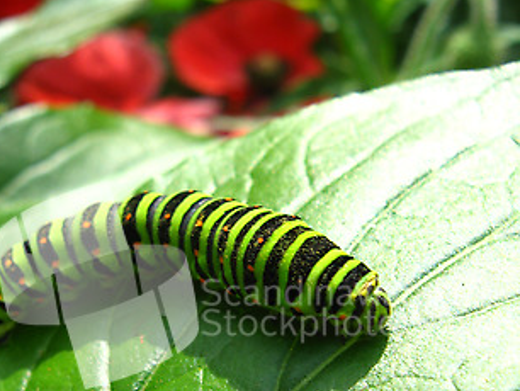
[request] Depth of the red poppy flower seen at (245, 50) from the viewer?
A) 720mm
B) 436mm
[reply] B
